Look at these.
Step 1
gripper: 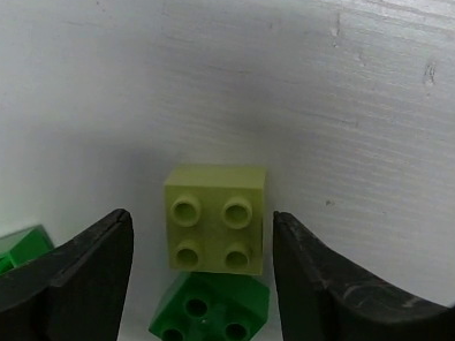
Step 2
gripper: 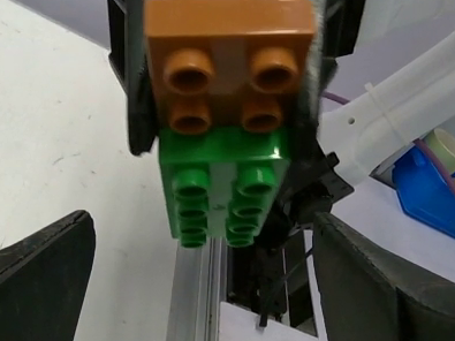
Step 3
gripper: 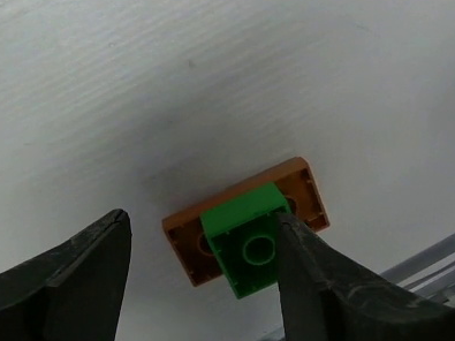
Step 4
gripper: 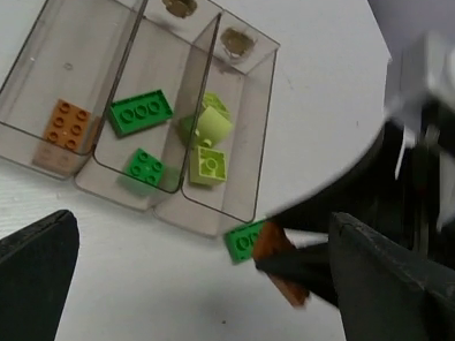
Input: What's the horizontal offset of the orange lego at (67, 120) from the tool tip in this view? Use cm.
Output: 13.1 centimetres left
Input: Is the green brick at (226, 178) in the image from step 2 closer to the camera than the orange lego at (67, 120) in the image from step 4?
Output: Yes
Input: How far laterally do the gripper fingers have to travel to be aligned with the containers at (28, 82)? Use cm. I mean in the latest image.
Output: 16.8 centimetres left
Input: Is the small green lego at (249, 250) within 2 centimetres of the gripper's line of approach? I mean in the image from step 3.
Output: No
